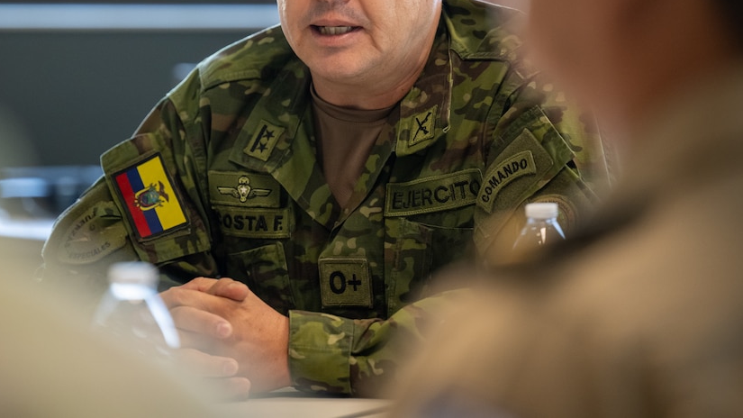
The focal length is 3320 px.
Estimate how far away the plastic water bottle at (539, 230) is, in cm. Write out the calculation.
Edge pixels: (517, 238), (564, 238)
Physical size ≈ 4.0 cm
Apparent size = 564 - 517 = 47 px
Depth = focal length · physical size / apparent size = 3320 · 4.0 / 47 = 282.6 cm
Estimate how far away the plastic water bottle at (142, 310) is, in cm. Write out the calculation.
Edge pixels: (139, 261), (140, 339)
Physical size ≈ 6.7 cm
Apparent size = √((140 - 139)² + (339 - 261)²) = 78 px
Depth = focal length · physical size / apparent size = 3320 · 6.7 / 78 = 285.2 cm
